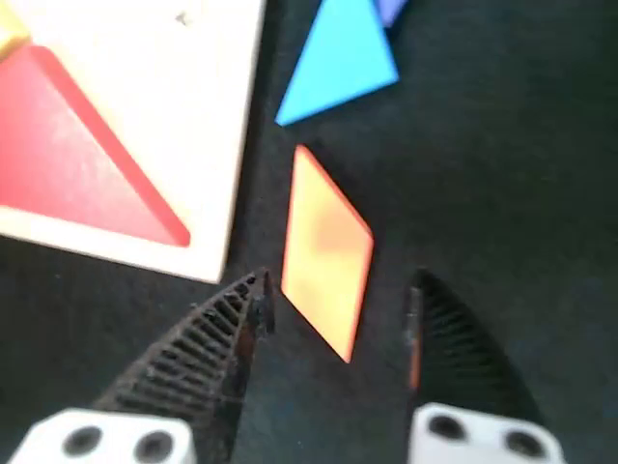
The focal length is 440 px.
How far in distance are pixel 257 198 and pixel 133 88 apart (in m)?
0.048

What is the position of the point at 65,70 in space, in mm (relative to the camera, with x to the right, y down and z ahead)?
(-68, -45, 126)

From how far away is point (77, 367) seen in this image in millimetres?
170

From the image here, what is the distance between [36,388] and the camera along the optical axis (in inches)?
6.90

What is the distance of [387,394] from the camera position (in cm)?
16.6

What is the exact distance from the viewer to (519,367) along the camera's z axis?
159mm

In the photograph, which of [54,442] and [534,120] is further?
[534,120]

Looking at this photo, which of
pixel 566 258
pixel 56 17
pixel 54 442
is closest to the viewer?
pixel 54 442

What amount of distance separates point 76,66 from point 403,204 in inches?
4.11

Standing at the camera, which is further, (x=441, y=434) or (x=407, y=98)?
(x=407, y=98)

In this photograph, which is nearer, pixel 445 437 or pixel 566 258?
pixel 445 437

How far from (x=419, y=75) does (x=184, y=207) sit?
8.1cm

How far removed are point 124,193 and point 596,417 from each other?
0.618 feet

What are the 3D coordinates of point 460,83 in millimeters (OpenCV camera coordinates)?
(44, -40, 124)

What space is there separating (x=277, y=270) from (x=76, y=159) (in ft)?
0.233

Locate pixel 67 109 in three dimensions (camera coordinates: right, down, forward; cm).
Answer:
(-6.7, -3.3, 12.5)

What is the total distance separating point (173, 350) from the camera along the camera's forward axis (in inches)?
3.75

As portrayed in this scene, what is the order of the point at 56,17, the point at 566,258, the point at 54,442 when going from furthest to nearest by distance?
the point at 566,258, the point at 56,17, the point at 54,442

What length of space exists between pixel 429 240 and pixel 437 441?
0.257ft

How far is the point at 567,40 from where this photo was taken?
11.8cm

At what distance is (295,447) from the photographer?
179 millimetres

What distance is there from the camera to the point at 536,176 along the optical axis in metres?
0.132

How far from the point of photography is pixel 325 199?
13.0 cm
